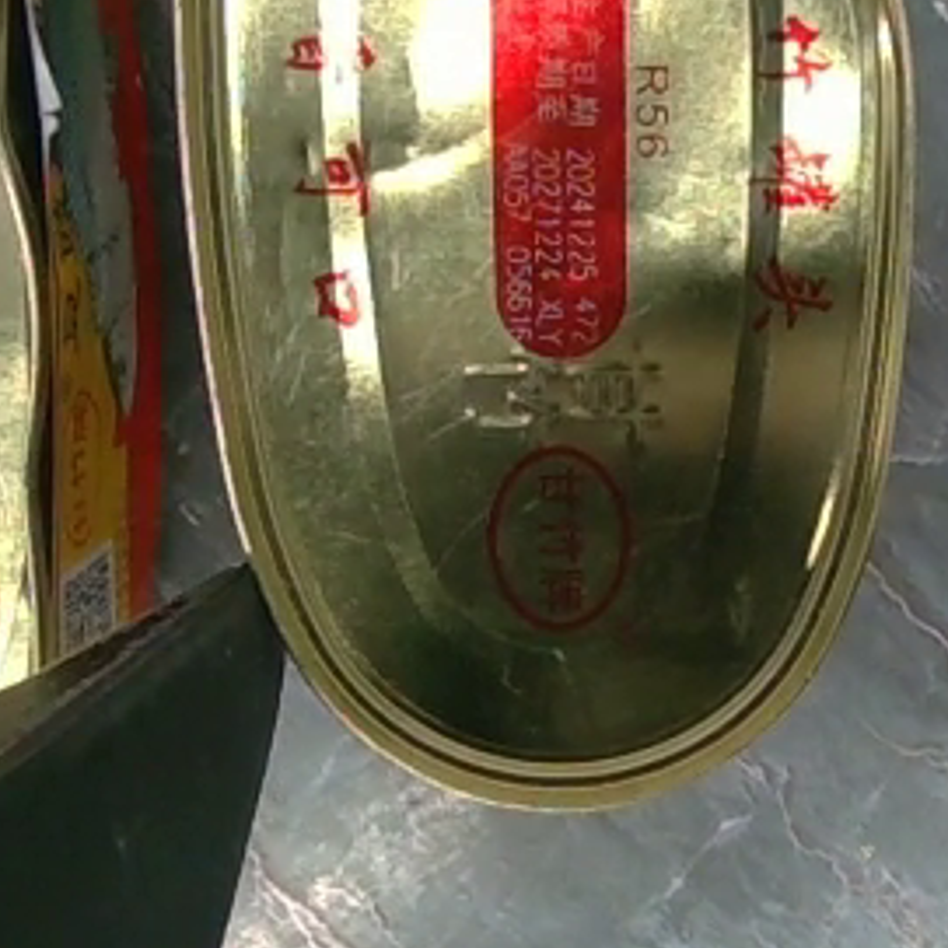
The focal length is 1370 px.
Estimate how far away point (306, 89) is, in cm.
13.6
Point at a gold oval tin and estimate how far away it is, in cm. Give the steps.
Pixel: (550, 113)
Endpoints: (194, 211), (907, 211)
Apparent size = 907 - 194 = 713 px
Physical size ≈ 7.2 cm
Distance from the camera = focal length * physical size / apparent size = 1370 * 7.2 / 713 = 13.8 cm
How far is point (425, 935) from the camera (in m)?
0.195
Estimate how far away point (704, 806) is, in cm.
19.5
